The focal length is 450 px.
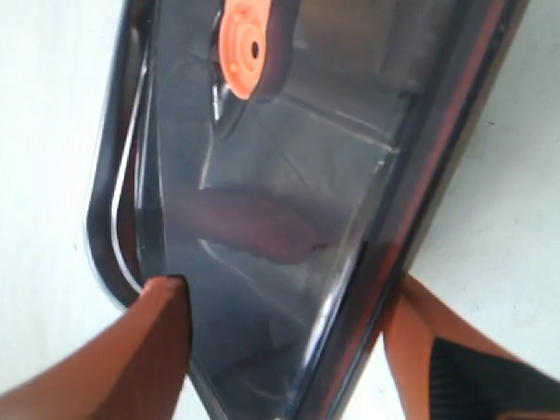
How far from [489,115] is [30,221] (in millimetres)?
359

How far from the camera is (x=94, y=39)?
1.011 feet

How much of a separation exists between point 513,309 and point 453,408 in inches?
4.51

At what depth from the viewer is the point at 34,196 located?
374mm

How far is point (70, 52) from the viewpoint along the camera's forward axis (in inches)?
12.78

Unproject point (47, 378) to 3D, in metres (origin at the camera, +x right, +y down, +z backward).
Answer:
(-0.036, 0.026, -0.073)

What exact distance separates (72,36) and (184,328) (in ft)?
0.938

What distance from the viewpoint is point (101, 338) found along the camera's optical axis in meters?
0.086

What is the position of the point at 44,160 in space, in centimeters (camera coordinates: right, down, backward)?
(-18.4, -3.9, -36.0)

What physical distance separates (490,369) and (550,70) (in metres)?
0.127

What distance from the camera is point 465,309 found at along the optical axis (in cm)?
18.8

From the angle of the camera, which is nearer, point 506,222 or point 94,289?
point 506,222

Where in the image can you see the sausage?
(256, 222)

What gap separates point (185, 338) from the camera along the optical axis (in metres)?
0.115

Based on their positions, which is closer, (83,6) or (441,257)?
(441,257)

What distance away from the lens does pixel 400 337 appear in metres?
0.106

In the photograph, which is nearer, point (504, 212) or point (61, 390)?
point (61, 390)

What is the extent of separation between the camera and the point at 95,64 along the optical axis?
310mm
